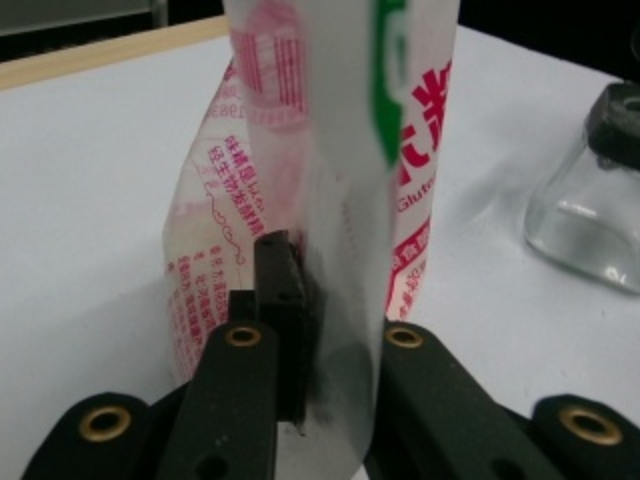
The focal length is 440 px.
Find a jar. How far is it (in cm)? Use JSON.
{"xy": [603, 213], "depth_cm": 23.0}
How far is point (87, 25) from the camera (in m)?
1.821
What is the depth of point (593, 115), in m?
0.225
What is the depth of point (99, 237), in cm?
22.8
